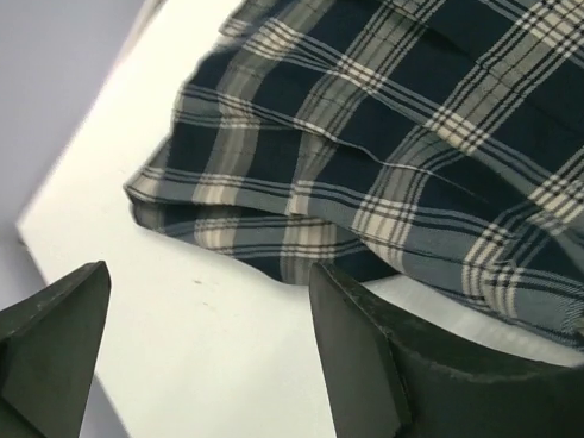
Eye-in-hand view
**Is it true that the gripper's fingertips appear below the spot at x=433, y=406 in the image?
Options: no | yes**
no

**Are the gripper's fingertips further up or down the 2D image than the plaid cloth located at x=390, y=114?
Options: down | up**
down

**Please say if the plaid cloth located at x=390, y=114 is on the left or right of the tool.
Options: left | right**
right

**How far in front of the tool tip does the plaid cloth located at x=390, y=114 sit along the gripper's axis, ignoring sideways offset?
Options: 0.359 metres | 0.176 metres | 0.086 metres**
0.176 metres

